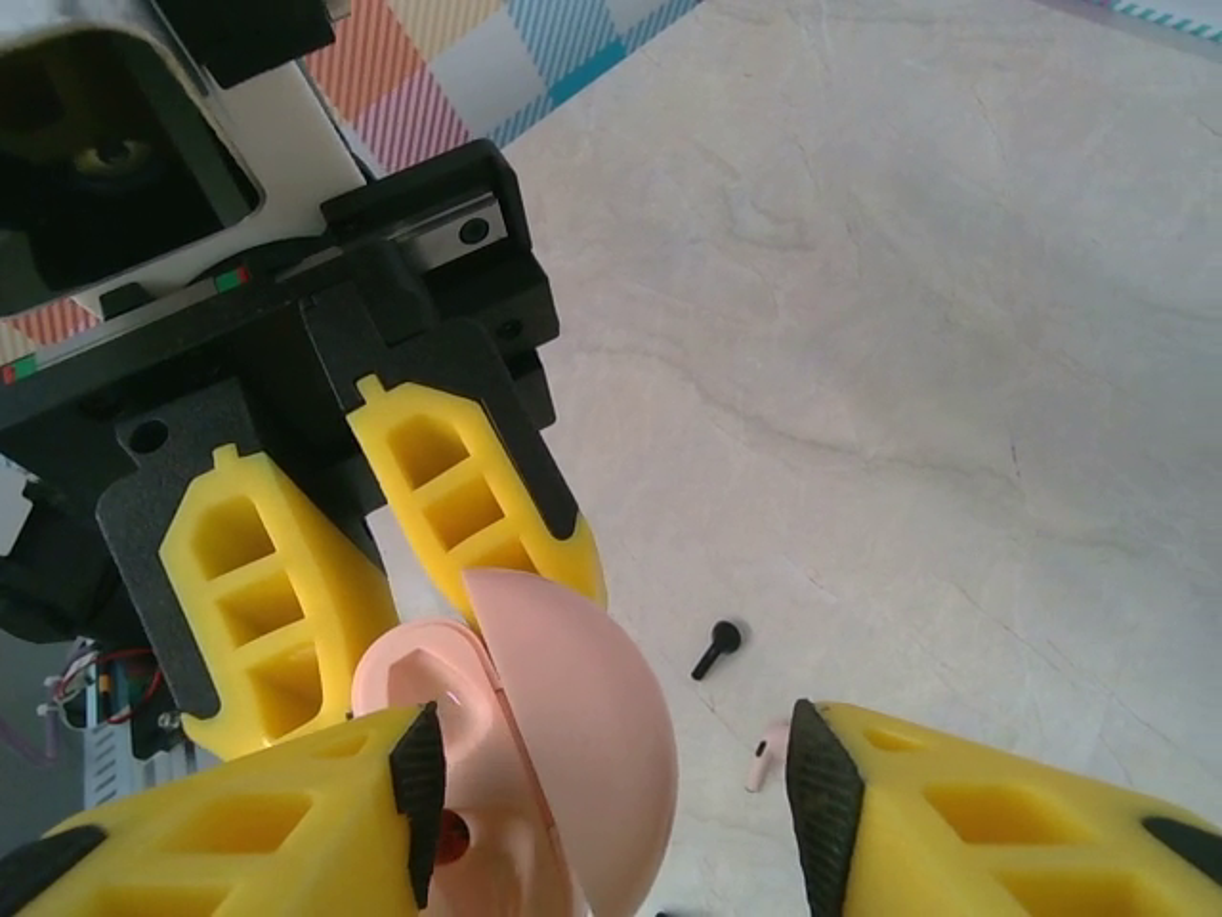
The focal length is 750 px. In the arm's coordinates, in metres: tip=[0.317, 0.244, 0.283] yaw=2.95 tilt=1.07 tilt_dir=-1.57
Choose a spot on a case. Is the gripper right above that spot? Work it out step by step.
Case: at (573, 746)
Where the gripper would land: (614, 744)
Error right in the image ≈ -0.003 m
Error up in the image ≈ -0.001 m
Image right, in the arm's axes = (cos(yaw), sin(yaw)) = (cos(2.95), sin(2.95)) = (-0.982, 0.190)
Image up, in the arm's axes = (-sin(yaw), cos(yaw)) = (-0.190, -0.982)
Move = error right · image right + error up · image up = -0.003 · (-0.982, 0.190) + (-0.001) · (-0.190, -0.982) = (0.003, 0.000) m
Goal = tip + move = (0.317, 0.244) + (0.003, 0.000) = (0.320, 0.244) m
Distance to move = √(0.003² + 0.000²) = 0.003 m
Lined up (within 0.02 m)? 0.003 < 0.02, so yes
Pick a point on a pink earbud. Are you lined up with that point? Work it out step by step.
Pink earbud: at (764, 757)
Where the gripper would land: (614, 744)
Error right in the image ≈ -0.025 m, after correcting for the viewing angle (in raw pixels, the point is right of the landing spot)
Error up in the image ≈ 0.051 m
Image right, in the arm's axes = (cos(yaw), sin(yaw)) = (cos(2.95), sin(2.95)) = (-0.982, 0.190)
Image up, in the arm's axes = (-sin(yaw), cos(yaw)) = (-0.190, -0.982)
Move = error right · image right + error up · image up = -0.025 · (-0.982, 0.190) + 0.051 · (-0.190, -0.982) = (0.015, -0.055) m
Goal = tip + move = (0.317, 0.244) + (0.015, -0.055) = (0.332, 0.189) m
Distance to move = √(0.015² + (-0.055)²) = 0.057 m
Lined up (within 0.02 m)? 0.057 ≥ 0.02, so no
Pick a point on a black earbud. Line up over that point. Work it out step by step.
Black earbud: at (716, 650)
Where the gripper would land: (614, 744)
Error right in the image ≈ -0.041 m, after correcting for the viewing angle (in raw pixels, the point is right of the landing spot)
Error up in the image ≈ 0.102 m
Image right, in the arm's axes = (cos(yaw), sin(yaw)) = (cos(2.95), sin(2.95)) = (-0.982, 0.190)
Image up, in the arm's axes = (-sin(yaw), cos(yaw)) = (-0.190, -0.982)
Move = error right · image right + error up · image up = -0.041 · (-0.982, 0.190) + 0.102 · (-0.190, -0.982) = (0.021, -0.108) m
Goal = tip + move = (0.317, 0.244) + (0.021, -0.108) = (0.338, 0.136) m
Distance to move = √(0.021² + (-0.108)²) = 0.110 m
Already lined up (within 0.02 m)? 0.110 ≥ 0.02, so no
